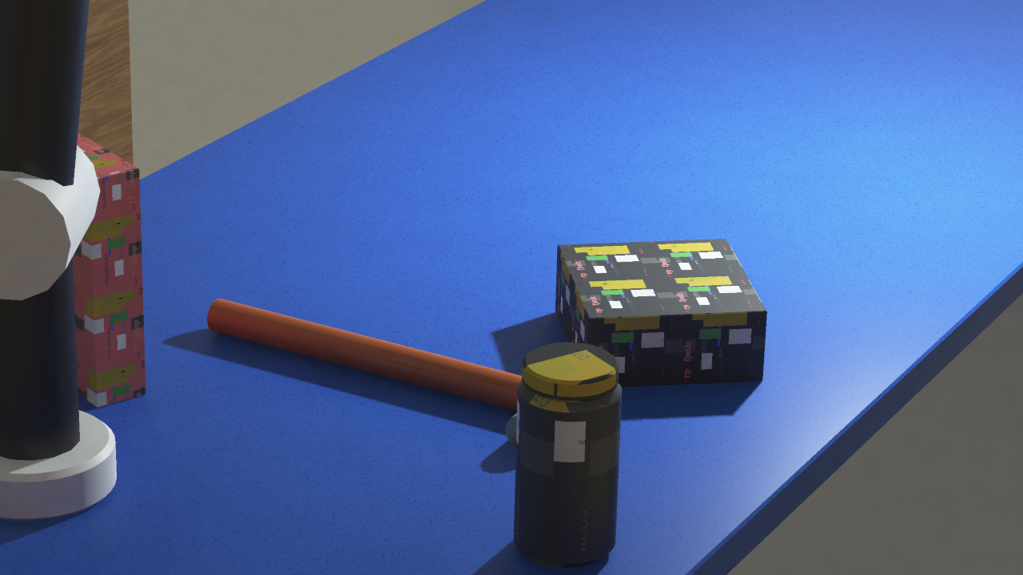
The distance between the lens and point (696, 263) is 7.3 ft.
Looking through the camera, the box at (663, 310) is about 7.0 ft away.
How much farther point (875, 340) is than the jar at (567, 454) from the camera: 1.2 ft.
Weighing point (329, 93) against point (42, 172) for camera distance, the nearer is point (42, 172).
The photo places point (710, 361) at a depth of 7.0 ft.
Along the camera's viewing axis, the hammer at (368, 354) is 7.0 ft out.
